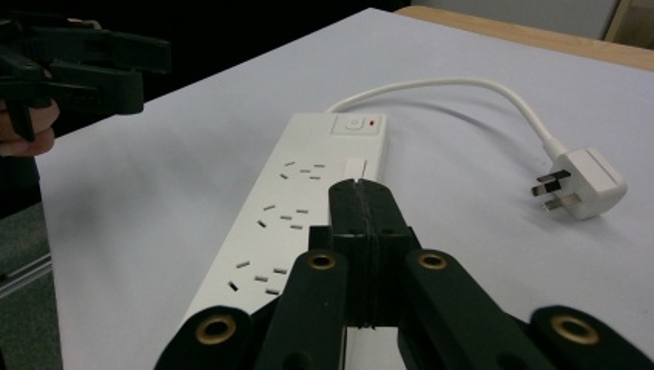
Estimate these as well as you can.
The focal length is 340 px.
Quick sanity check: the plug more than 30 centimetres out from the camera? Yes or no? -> no
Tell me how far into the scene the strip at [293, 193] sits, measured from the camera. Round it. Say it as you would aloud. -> twenty-three centimetres
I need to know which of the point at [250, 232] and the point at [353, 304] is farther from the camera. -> the point at [250, 232]
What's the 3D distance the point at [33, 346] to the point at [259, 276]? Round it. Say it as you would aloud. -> one hundred six centimetres
